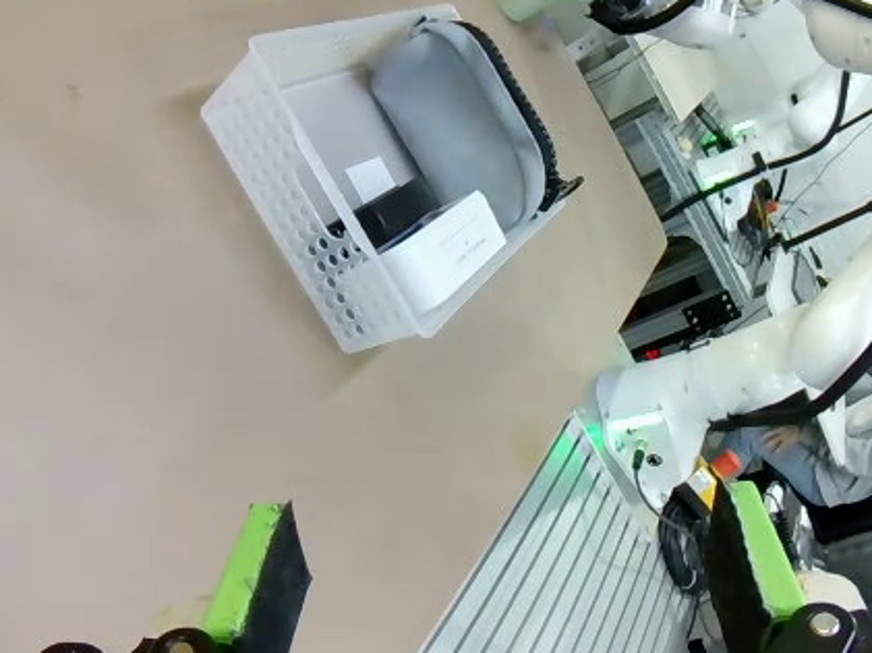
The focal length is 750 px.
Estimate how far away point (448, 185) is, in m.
0.63
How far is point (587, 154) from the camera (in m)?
0.96
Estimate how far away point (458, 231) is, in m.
0.53
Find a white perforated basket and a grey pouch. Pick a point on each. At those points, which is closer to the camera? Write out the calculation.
White perforated basket: at (255, 127), depth ≈ 45.3 cm
Grey pouch: at (444, 86), depth ≈ 61.0 cm
Compare the depths: 45.3 < 61.0
Answer: white perforated basket
